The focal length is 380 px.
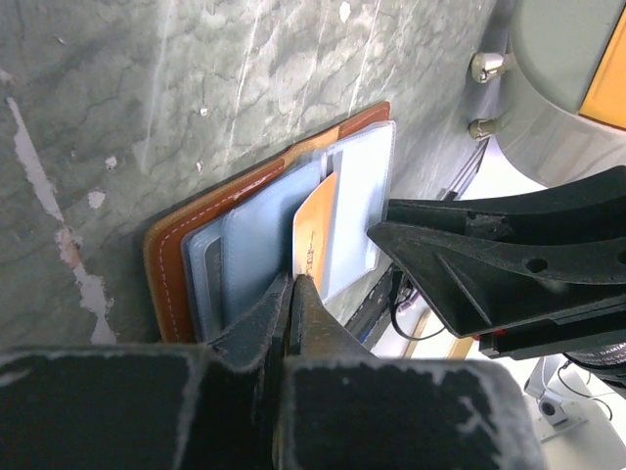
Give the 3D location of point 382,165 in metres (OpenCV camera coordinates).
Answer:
(0.037, -0.037, 0.198)

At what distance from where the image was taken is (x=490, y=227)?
0.199m

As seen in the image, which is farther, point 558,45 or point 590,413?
point 590,413

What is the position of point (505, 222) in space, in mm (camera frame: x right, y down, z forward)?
(98, -7, 194)

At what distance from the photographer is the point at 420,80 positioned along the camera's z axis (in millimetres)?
243

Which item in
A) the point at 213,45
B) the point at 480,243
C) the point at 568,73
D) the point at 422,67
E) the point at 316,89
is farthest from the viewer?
the point at 568,73

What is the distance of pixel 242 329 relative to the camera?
0.089m

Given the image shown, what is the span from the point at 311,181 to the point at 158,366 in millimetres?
120

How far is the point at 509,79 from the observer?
36.9 cm

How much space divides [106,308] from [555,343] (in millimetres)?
198

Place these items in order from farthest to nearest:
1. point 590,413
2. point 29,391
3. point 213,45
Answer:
point 590,413 → point 213,45 → point 29,391

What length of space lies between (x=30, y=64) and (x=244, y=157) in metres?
0.064

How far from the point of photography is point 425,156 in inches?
13.01

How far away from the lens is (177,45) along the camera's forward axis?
88 millimetres

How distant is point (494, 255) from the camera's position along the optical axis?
0.177 metres

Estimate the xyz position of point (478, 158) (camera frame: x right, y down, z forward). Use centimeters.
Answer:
(28.0, -13.3, 64.1)

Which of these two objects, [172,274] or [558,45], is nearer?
[172,274]

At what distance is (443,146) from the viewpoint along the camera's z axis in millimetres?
378

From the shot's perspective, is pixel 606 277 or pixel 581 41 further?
pixel 581 41

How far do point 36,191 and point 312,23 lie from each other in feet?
0.324

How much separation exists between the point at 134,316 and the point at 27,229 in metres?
0.042

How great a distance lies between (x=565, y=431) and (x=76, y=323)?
35.89 inches

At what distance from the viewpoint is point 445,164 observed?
0.421m
